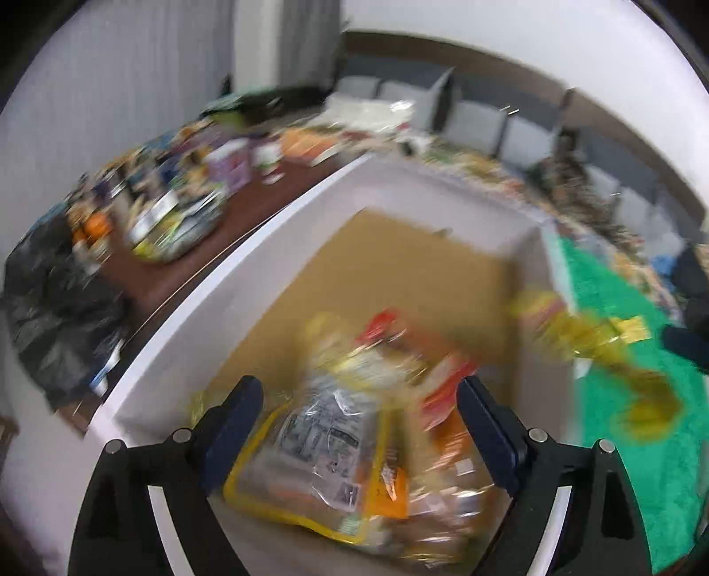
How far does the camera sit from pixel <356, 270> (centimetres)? approximately 34.7 centimetres
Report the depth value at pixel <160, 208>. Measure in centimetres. approximately 38.1 centimetres
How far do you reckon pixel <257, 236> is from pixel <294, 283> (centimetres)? approximately 10.0 centimetres
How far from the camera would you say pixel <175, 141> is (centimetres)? approximately 69.6 centimetres
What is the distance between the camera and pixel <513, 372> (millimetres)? approximately 273 millimetres
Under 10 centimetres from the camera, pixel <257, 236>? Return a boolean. false
